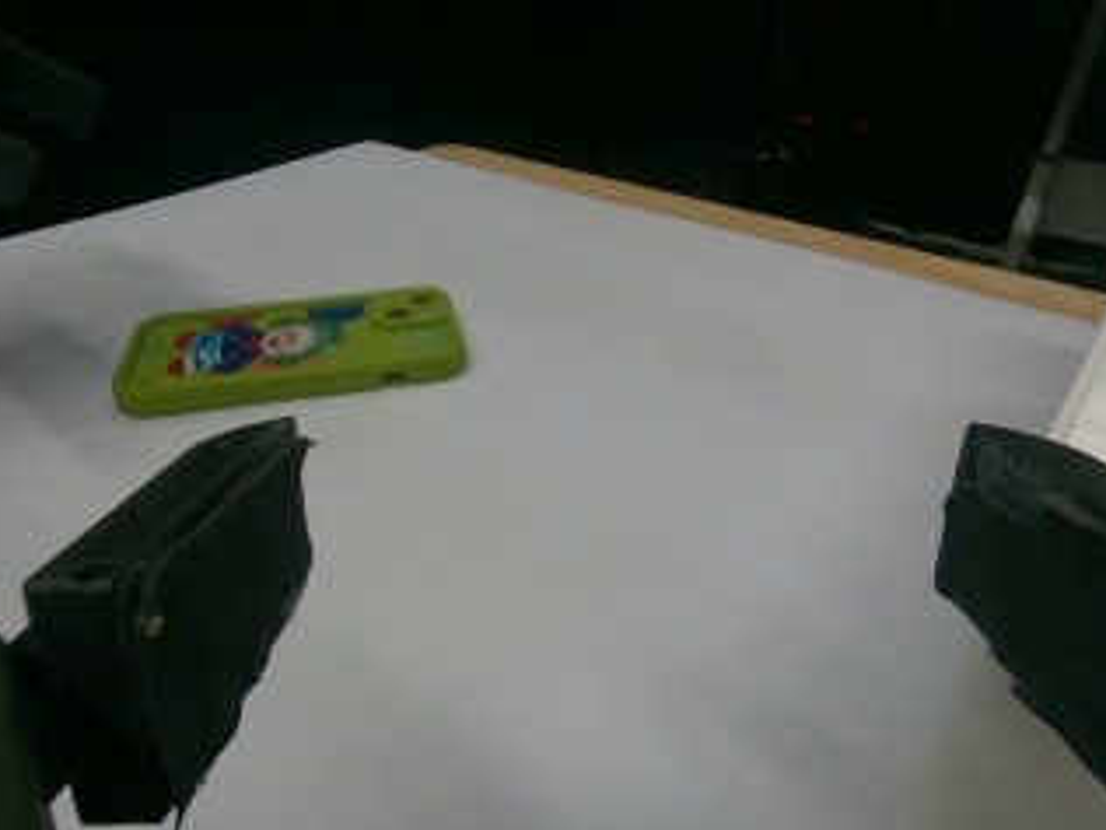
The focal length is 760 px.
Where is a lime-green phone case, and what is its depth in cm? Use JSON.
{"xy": [351, 341], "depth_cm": 34.9}
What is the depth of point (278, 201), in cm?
54.7
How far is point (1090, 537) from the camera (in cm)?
7.0
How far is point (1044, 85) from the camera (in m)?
1.45
